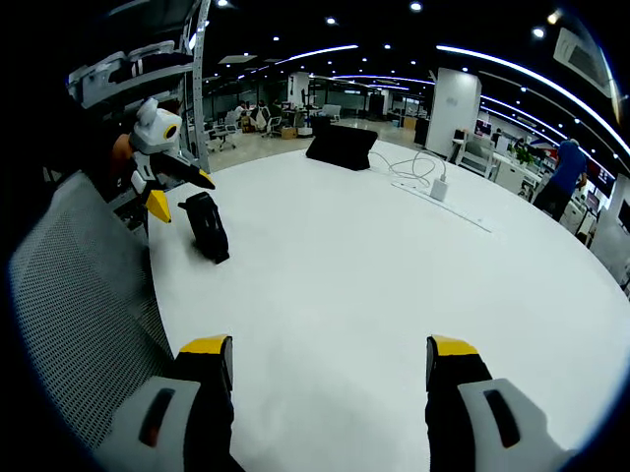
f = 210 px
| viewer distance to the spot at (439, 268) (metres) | 0.288 |
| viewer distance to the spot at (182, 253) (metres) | 0.295 |
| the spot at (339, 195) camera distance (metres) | 0.464 |
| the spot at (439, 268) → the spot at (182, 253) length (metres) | 0.417 |
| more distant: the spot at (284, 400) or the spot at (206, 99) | spot at (206, 99) |
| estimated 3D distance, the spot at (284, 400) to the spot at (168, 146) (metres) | 0.389 |
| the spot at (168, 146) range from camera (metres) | 0.251 |
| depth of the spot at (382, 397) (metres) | 0.150 |
